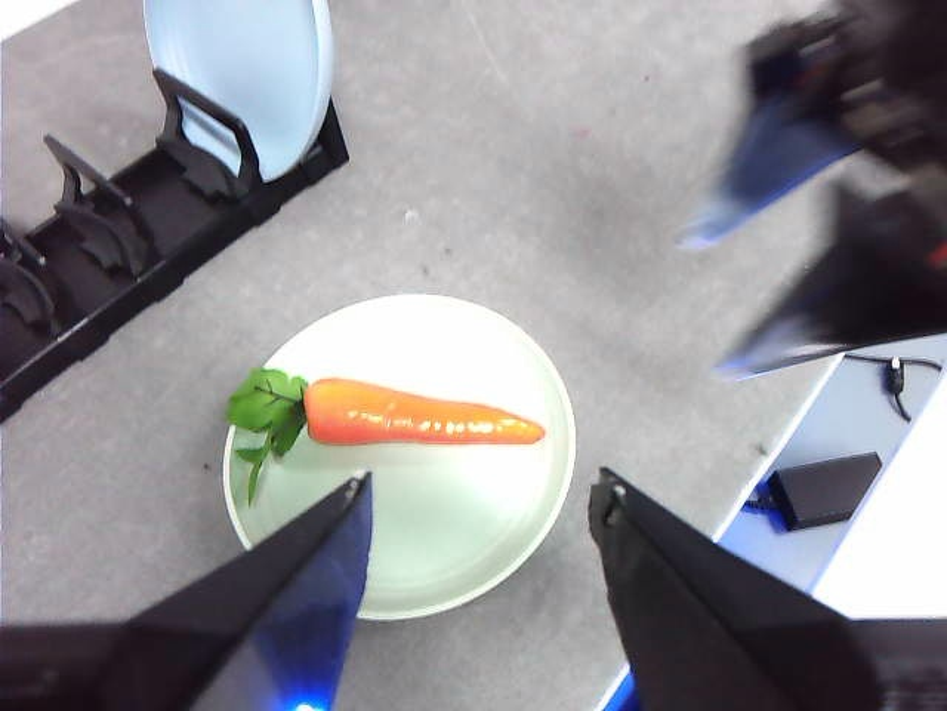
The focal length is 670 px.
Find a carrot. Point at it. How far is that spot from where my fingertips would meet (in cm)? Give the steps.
Where the fingertips would meet: at (484, 492), depth ≈ 13.3 cm
Carrot: at (346, 411), depth ≈ 39.3 cm
Ahead = object depth − fingertip depth = 39.3 − 13.3 = 26.0 cm
Right of the fingertips ≈ -8.0 cm
Down from the fingertips ≈ 0.5 cm
Total distance = √(ahead² + right² + down²) = √(26.0² + (-8.0)² + 0.5²) = 27.2 cm
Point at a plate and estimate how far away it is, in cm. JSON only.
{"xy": [465, 511], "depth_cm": 38.6}
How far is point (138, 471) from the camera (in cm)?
41.5
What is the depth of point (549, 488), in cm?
37.8
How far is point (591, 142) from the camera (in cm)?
54.2
